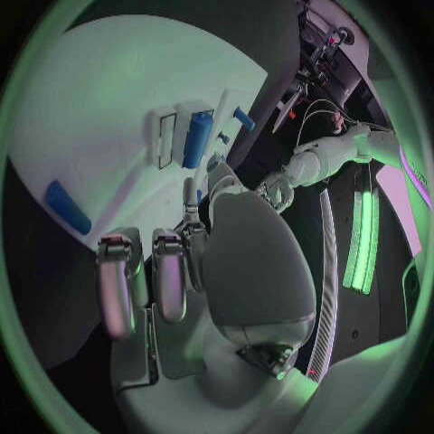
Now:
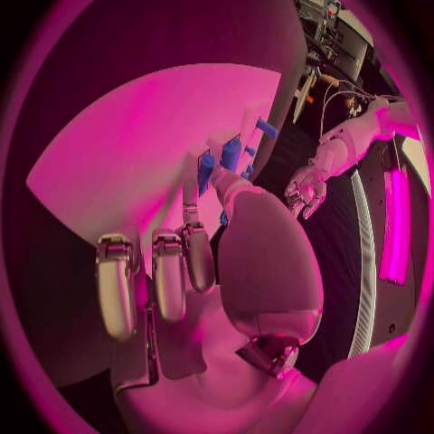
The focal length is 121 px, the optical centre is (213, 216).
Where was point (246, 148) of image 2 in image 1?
[220, 134]
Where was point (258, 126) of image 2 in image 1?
[236, 115]
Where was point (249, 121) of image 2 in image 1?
[226, 104]
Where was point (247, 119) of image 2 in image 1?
[225, 102]
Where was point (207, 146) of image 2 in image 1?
[174, 110]
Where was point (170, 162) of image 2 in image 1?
[129, 117]
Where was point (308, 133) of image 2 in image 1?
[285, 145]
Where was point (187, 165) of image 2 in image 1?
[149, 128]
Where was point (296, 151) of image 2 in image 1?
[270, 159]
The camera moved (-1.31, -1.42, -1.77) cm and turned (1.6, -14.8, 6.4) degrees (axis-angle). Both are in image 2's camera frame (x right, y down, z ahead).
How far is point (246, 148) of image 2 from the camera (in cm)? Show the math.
Match in image 1: (220, 134)
Lens distortion: too large to triangulate
Depth by eye ~ 22.5 cm
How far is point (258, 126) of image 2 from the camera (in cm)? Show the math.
Match in image 1: (236, 115)
Lens distortion: too large to triangulate
Depth by eye ~ 20.5 cm
